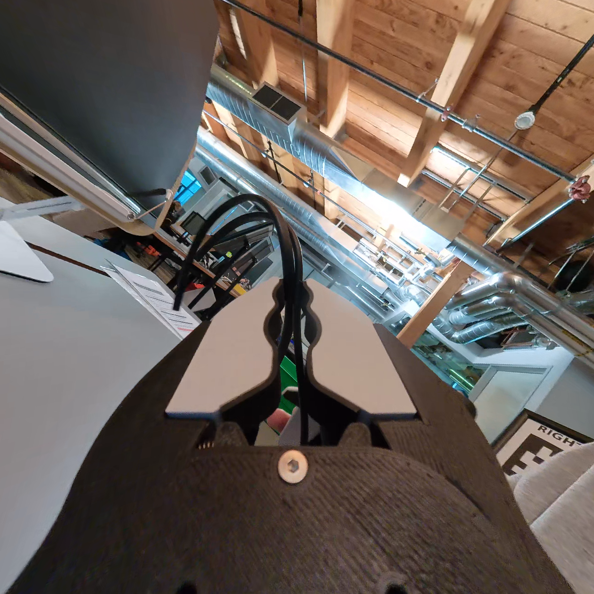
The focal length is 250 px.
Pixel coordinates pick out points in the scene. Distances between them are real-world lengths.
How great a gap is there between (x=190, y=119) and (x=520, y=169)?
318.2 cm

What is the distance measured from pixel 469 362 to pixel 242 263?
4253 mm

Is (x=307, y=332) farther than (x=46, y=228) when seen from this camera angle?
No

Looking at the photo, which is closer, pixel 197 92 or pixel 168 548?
pixel 168 548

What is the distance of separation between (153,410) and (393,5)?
3.33 metres

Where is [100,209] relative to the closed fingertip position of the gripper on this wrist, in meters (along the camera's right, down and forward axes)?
(-0.246, -0.100, 0.170)

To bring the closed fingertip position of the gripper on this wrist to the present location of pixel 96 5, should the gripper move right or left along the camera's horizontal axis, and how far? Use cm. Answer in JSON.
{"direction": "left", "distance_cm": 20.2}

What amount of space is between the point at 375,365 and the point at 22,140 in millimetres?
337

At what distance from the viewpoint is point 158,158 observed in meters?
0.37

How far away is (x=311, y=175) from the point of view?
4.96 meters

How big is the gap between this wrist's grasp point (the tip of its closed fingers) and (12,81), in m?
0.30

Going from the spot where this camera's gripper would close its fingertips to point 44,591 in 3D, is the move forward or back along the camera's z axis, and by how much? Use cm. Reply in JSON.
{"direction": "back", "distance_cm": 10.6}

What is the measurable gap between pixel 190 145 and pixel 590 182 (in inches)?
106.90

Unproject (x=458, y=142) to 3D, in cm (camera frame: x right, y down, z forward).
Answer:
(168.5, -161.4, 259.8)

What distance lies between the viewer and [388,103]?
2796mm

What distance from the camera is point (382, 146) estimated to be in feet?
10.86

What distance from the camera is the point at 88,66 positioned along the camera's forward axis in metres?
0.26

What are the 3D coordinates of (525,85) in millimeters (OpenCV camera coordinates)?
(1755, -1620, 1912)

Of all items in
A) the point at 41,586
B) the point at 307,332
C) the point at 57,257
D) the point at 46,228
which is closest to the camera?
the point at 41,586

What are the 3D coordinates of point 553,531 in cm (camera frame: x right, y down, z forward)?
(24.1, 22.1, 23.5)

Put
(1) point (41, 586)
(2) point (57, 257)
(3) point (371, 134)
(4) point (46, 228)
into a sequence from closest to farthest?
(1) point (41, 586) < (2) point (57, 257) < (4) point (46, 228) < (3) point (371, 134)

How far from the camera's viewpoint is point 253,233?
4.017 feet

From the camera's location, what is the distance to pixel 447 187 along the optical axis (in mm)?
3065

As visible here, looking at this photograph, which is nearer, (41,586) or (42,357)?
(41,586)

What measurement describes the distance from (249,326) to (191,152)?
466mm

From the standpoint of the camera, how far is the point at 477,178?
260.1cm

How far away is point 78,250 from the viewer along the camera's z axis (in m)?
0.51
